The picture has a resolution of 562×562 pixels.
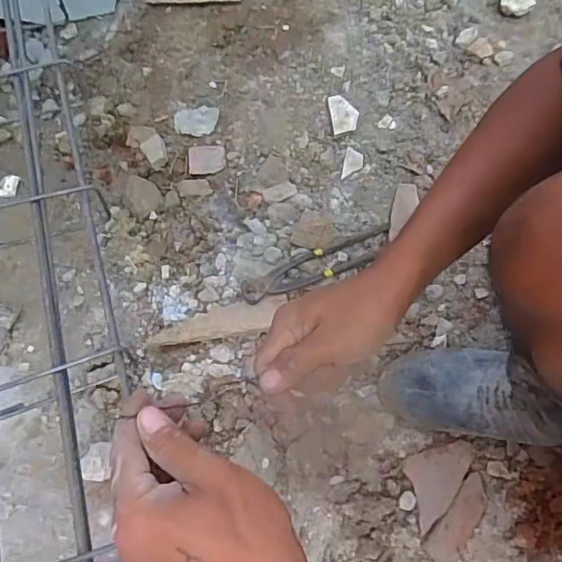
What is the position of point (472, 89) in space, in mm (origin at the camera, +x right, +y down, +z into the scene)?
(317, -318, 833)

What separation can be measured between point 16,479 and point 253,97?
657 millimetres

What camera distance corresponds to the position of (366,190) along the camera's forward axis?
754mm

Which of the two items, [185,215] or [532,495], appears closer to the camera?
[532,495]

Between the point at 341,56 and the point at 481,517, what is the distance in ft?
2.345

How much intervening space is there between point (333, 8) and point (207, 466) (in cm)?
89.8

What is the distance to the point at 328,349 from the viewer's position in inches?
12.99

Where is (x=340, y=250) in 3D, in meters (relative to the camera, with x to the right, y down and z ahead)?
(0.083, -0.043, 0.699)

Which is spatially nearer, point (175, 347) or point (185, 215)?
point (175, 347)

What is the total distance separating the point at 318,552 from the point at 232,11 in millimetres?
896

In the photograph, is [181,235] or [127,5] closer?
[181,235]

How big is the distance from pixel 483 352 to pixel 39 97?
877 millimetres

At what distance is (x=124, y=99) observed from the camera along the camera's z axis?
892mm

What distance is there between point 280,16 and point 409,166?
39.6 centimetres

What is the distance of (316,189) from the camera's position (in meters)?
0.764

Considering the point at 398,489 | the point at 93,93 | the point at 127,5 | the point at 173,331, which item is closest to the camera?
the point at 398,489

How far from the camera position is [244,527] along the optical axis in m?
0.230

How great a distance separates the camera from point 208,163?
31.65 inches

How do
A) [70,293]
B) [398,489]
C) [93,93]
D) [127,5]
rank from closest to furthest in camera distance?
[398,489]
[70,293]
[93,93]
[127,5]

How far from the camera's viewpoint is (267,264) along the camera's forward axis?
2.291ft

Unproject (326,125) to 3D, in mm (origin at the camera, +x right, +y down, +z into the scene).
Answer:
(73, -249, 805)

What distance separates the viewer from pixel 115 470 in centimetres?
25.2

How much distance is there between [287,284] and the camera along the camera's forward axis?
2.206 feet
